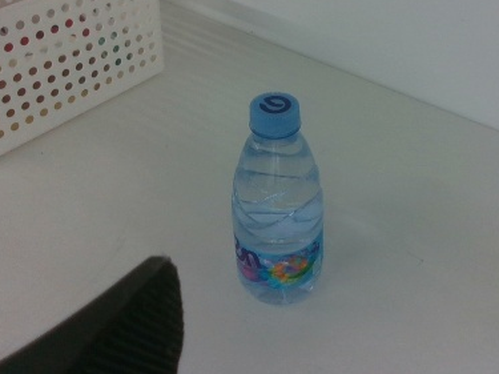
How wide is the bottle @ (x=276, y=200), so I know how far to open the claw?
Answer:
It measures about 6.0 centimetres.
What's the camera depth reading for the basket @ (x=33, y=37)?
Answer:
The basket @ (x=33, y=37) sits about 55.0 centimetres away.
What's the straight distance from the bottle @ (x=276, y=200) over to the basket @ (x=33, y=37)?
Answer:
Estimated: 31.5 centimetres.
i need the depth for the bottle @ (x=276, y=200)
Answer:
Depth: 38.5 centimetres.
